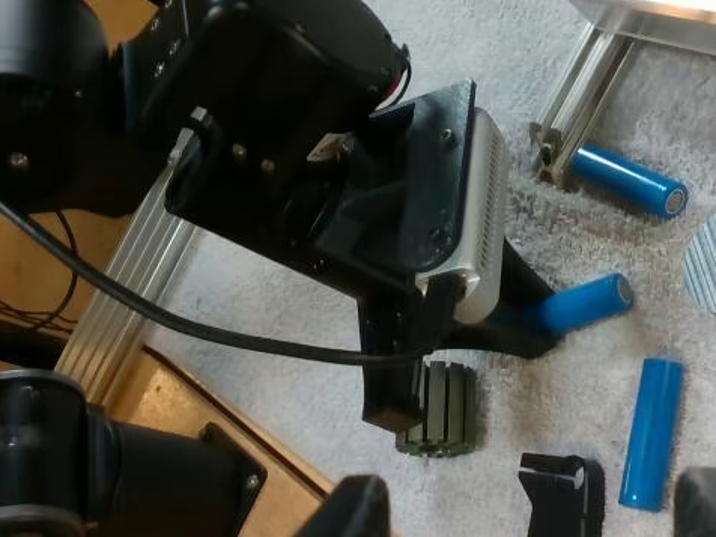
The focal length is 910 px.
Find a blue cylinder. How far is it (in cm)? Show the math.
Position in the image: (661, 387)
Endpoints: (639, 509), (666, 360)
Span in pixels = √((666 − 639)² + (509 − 360)²) = 151 px
Physical span ≈ 6.5 cm
Depth = focal length × physical span / span in pixels = 910 × 6.5 / 151 = 39.2 cm
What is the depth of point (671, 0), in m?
0.41
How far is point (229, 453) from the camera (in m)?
0.58
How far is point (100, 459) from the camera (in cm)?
50.8
